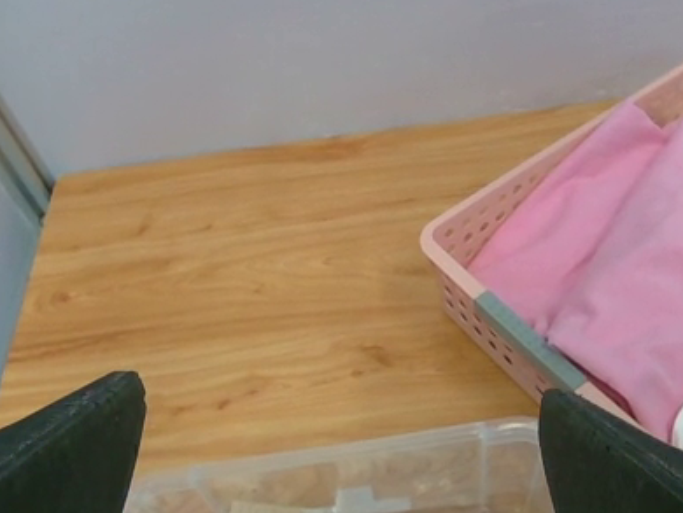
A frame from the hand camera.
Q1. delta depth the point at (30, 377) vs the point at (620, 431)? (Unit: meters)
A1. about 0.401 m

